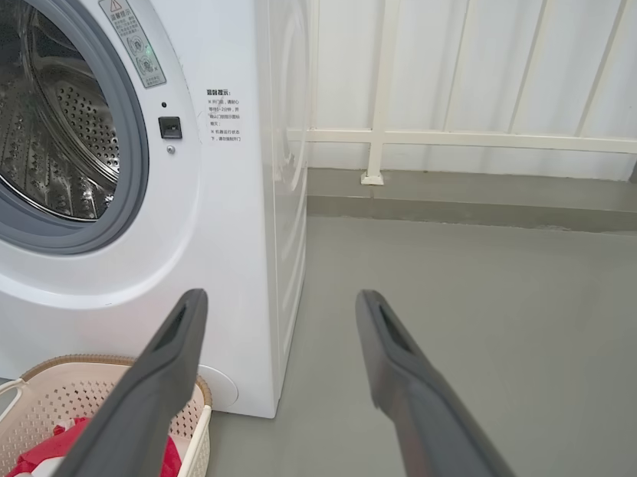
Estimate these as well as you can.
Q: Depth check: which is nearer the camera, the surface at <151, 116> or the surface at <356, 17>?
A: The surface at <151, 116>
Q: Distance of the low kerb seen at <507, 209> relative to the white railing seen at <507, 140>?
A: Around 20.0 cm
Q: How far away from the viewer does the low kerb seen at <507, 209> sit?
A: Around 116.0 cm
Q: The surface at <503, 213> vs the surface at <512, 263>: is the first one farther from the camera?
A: Yep
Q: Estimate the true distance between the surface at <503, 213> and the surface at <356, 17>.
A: Around 68.6 cm
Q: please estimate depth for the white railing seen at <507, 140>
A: Around 116.4 cm
